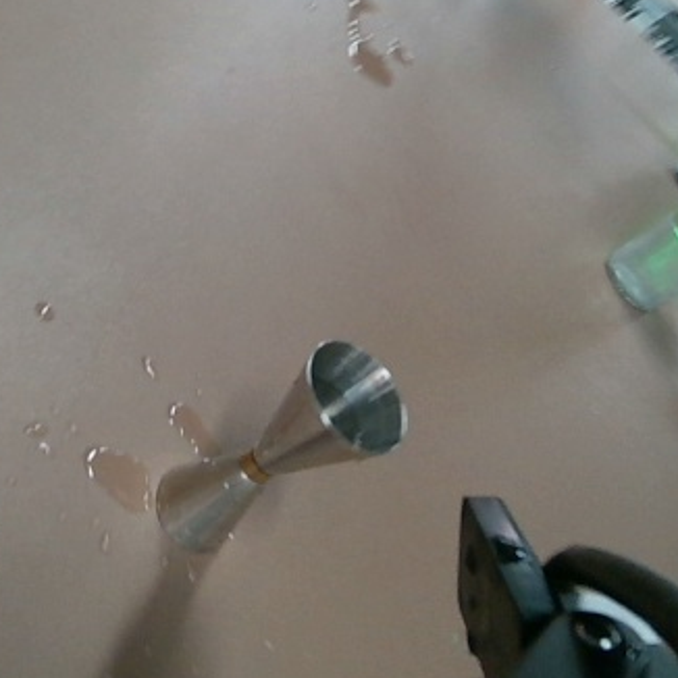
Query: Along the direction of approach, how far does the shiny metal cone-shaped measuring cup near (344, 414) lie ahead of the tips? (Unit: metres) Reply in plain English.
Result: It's 0.143 m.
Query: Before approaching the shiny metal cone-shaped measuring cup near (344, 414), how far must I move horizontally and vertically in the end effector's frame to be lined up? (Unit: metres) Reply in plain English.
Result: It's 0.037 m to the right and 0.020 m down.
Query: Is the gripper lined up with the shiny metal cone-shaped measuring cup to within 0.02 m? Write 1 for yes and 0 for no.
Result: 0
